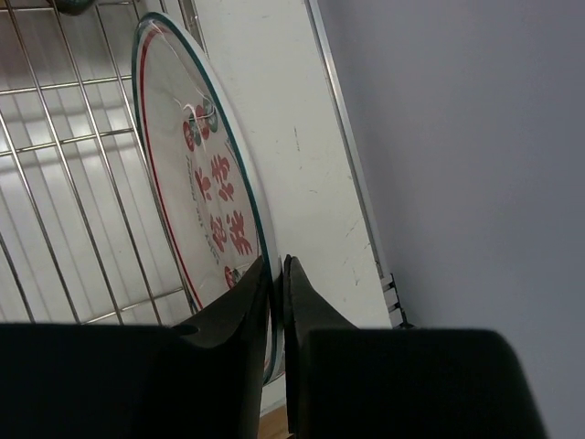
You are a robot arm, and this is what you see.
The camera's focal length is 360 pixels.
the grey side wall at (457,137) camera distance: 328 mm.
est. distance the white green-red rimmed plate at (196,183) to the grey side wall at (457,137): 255 mm.
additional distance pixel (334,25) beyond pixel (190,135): 223 mm.
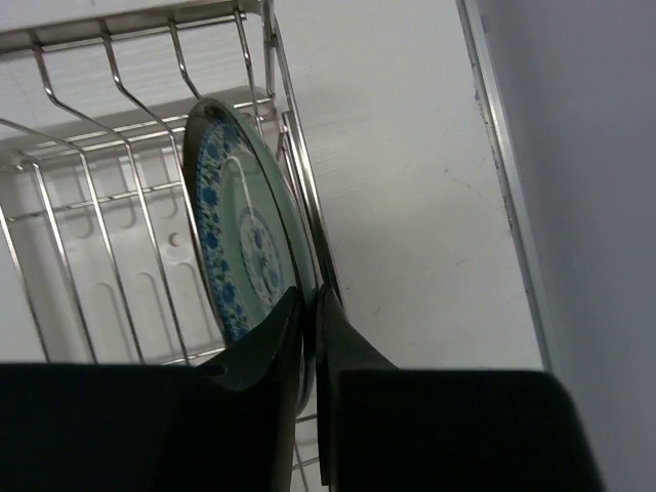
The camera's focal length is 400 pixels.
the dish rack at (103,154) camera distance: 264 mm.
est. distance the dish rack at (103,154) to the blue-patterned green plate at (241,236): 135 mm.
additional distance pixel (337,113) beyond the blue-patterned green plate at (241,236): 91 mm.
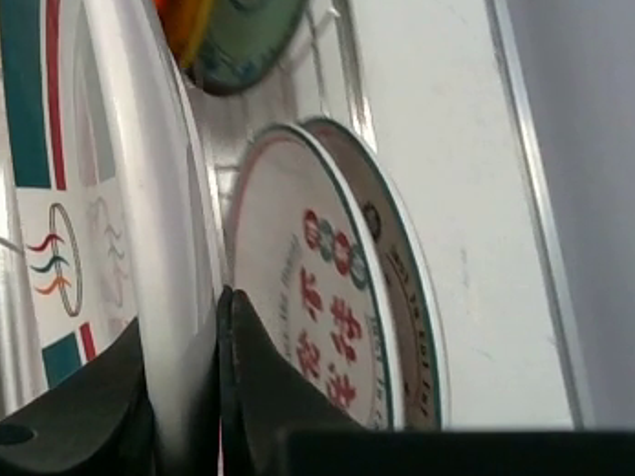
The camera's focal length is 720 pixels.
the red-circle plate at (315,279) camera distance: 324 mm.
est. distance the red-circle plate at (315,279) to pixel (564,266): 266 mm.
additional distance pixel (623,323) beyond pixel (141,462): 426 mm.
